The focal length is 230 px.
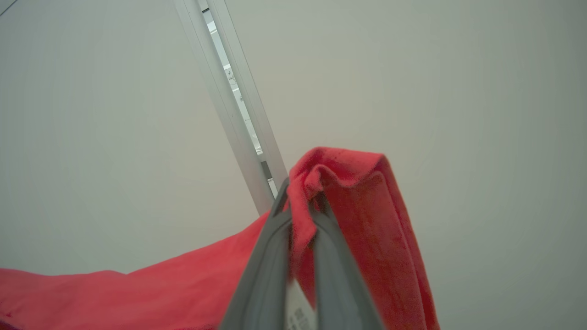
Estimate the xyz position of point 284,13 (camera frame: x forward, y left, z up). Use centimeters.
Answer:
(42.1, 1.5, 28.4)

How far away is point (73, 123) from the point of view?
0.519 m

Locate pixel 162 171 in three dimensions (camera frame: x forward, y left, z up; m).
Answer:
(0.505, 0.292, -0.016)

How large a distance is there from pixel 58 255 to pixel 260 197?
1.918ft

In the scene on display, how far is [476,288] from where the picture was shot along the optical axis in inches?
16.10

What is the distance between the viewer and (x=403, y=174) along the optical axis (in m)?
0.400

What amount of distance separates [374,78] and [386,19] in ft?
0.341

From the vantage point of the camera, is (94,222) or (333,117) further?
(94,222)

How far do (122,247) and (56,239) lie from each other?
205 millimetres

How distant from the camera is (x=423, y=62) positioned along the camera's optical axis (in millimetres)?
395

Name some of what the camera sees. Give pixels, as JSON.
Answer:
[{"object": "garment", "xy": [367, 229]}]

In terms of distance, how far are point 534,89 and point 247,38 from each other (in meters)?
0.508

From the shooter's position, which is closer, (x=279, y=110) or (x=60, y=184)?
(x=279, y=110)

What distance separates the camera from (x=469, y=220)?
15.40 inches

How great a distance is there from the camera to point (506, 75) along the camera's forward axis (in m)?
0.360

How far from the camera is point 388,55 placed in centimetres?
40.4

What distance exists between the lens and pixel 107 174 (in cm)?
52.4

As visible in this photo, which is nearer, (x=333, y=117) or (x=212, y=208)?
(x=333, y=117)
